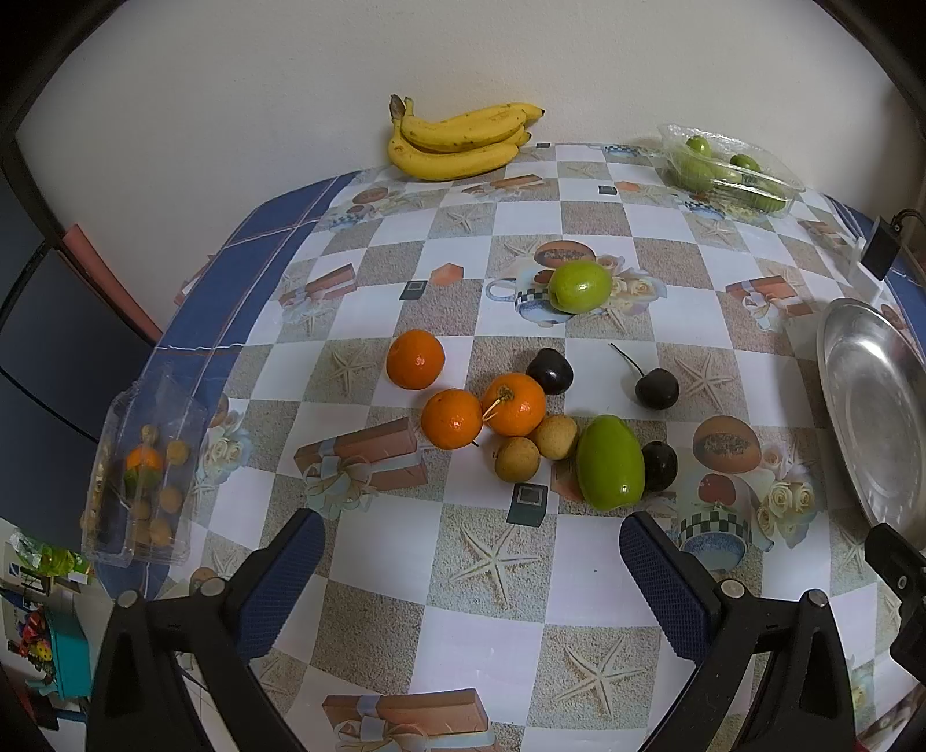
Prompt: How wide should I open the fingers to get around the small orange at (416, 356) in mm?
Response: 36 millimetres.

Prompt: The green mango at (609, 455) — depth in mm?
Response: 165 millimetres.

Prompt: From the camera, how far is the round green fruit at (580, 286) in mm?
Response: 220 millimetres.

